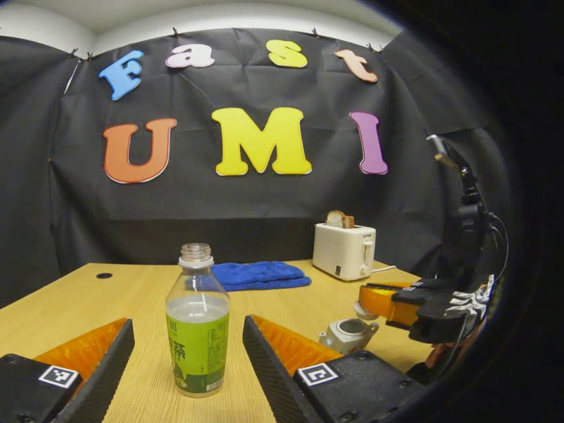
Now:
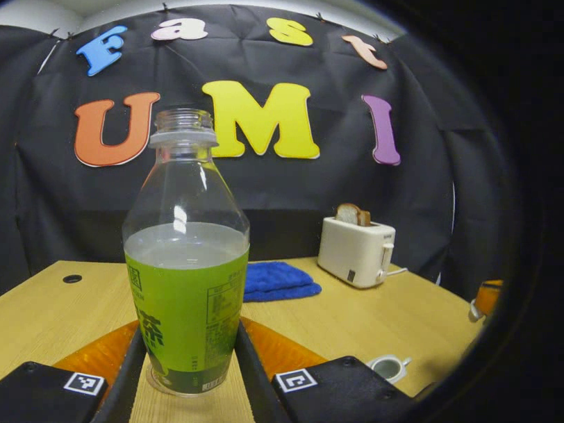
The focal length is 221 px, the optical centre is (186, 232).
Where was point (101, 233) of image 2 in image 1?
[129, 239]
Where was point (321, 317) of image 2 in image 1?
[312, 303]
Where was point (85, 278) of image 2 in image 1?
[113, 276]
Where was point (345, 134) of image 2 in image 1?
[335, 150]
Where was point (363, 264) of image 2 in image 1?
[347, 260]
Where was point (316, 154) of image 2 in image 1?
[308, 170]
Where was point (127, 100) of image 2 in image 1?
[148, 125]
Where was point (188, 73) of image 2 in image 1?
[199, 100]
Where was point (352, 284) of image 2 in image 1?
[339, 277]
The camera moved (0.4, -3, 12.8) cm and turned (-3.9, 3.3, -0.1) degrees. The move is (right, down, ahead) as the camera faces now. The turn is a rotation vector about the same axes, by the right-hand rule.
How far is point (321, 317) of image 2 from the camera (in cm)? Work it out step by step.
In image 1: (312, 303)
Lens distortion: too large to triangulate
Estimated depth: about 30.8 cm
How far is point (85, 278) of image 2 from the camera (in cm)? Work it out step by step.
In image 1: (113, 276)
Lens distortion: too large to triangulate
Estimated depth: about 52.2 cm
